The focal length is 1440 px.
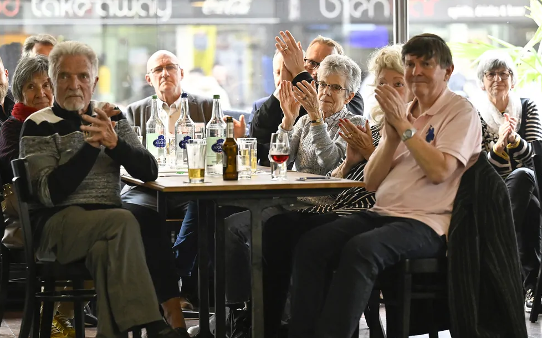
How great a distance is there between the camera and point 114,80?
1077cm

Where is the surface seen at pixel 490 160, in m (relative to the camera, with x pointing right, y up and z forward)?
(1.33, 0.05, 8.77)

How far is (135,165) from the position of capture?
5.35 m

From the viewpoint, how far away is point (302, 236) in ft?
18.0

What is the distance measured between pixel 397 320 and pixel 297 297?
376 mm

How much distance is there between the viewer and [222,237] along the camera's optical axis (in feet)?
18.4

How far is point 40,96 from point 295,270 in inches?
79.3

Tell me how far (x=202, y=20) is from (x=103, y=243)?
5.98 metres

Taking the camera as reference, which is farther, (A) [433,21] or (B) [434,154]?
(A) [433,21]

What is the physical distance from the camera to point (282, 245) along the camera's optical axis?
19.4 ft

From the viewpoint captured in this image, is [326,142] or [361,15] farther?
[361,15]

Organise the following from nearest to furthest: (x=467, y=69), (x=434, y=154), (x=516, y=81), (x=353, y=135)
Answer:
(x=434, y=154) → (x=353, y=135) → (x=516, y=81) → (x=467, y=69)

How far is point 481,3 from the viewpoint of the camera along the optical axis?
37.2ft

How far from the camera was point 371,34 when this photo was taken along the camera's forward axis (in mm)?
11304

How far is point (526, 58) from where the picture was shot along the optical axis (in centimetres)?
1113

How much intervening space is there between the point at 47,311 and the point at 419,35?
180 centimetres

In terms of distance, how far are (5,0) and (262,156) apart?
3455 millimetres

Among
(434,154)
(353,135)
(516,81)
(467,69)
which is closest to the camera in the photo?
(434,154)

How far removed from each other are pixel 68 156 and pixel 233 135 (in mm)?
647

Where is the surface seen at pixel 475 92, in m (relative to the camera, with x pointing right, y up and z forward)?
(1.60, 0.60, 11.28)

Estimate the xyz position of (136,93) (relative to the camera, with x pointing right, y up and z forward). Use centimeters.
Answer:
(-101, 56, 1080)

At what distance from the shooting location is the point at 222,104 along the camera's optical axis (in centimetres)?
1076

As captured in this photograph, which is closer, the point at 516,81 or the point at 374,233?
the point at 374,233
